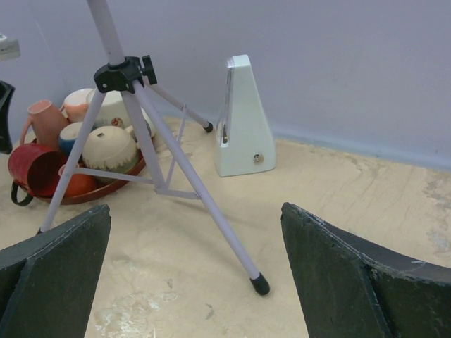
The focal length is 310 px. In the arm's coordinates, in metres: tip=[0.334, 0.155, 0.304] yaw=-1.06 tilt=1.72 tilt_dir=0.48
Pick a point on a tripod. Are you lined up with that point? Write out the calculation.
Tripod: at (125, 77)
Going straight down, the gripper lands: below the image
Error right in the image ≈ -0.078 m
Error up in the image ≈ 0.237 m
Image right, in the arm's axes = (cos(yaw), sin(yaw)) = (cos(-1.06), sin(-1.06)) = (0.489, -0.872)
Image up, in the arm's axes = (-sin(yaw), cos(yaw)) = (0.872, 0.489)
Move = error right * image right + error up * image up = -0.078 * (0.489, -0.872) + 0.237 * (0.872, 0.489) = (0.169, 0.184) m
Target = tip + move = (0.334, 0.155) + (0.169, 0.184) = (0.503, 0.339) m
Length of the move = sqrt(0.169^2 + 0.184^2) = 0.250 m
Lined up (within 0.02 m)? 0.250 >= 0.02, so no
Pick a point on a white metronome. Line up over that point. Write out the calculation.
White metronome: at (246, 144)
Going straight down, the gripper lands: below the image
Error right in the image ≈ 0.061 m
Error up in the image ≈ 0.341 m
Image right, in the arm's axes = (cos(yaw), sin(yaw)) = (cos(-1.06), sin(-1.06)) = (0.489, -0.872)
Image up, in the arm's axes = (-sin(yaw), cos(yaw)) = (0.872, 0.489)
Move = error right * image right + error up * image up = 0.061 * (0.489, -0.872) + 0.341 * (0.872, 0.489) = (0.327, 0.114) m
Target = tip + move = (0.334, 0.155) + (0.327, 0.114) = (0.661, 0.269) m
Length of the move = sqrt(0.327^2 + 0.114^2) = 0.346 m
Lined up before moving (within 0.02 m)? 0.346 >= 0.02, so no
